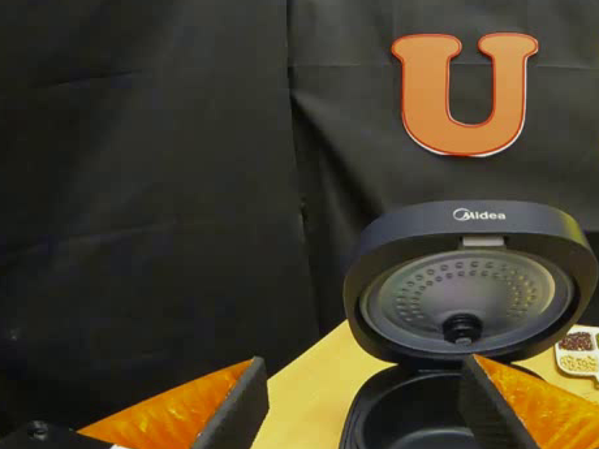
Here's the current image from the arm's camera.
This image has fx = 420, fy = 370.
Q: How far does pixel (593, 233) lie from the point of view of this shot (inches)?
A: 26.3 in
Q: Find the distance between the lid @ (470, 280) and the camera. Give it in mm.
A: 334 mm
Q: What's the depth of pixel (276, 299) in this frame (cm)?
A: 106.6 cm
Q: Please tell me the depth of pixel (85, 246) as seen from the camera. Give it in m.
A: 0.761 m
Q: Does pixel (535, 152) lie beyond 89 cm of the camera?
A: No
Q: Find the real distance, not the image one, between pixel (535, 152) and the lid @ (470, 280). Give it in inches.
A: 20.8 in
